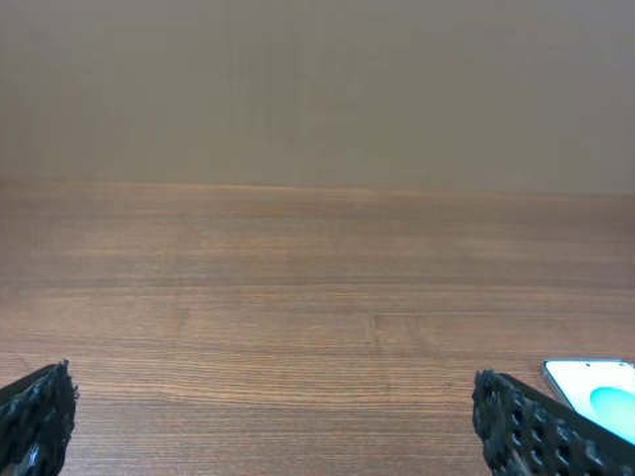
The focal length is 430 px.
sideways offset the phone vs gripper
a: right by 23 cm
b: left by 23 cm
a

